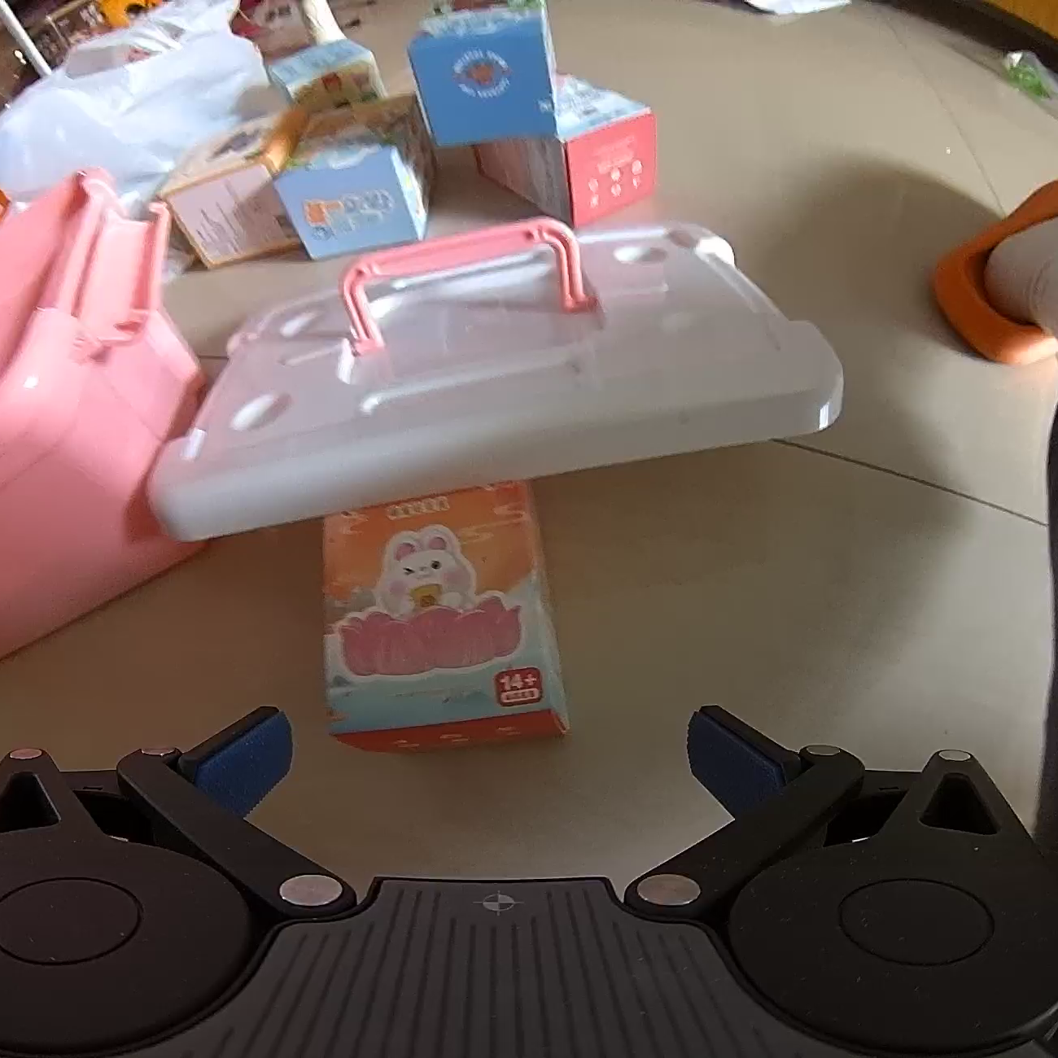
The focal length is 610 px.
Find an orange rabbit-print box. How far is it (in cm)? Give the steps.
Pixel: (440, 640)
Endpoints: (326, 632), (548, 606)
Size in the image = sqrt((548 - 326)^2 + (632 - 606)^2) = 224 px
Real size ≈ 6.9 cm
Distance from the camera = focal length * real size / size in the image = 610 * 6.9 / 224 = 18.8 cm
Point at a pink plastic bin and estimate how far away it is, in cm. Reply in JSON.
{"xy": [29, 395], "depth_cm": 14.0}
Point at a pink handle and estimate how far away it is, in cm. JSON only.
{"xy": [486, 244], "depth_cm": 22.3}
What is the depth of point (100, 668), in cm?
28.1
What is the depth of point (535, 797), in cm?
22.5
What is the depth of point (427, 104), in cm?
25.4
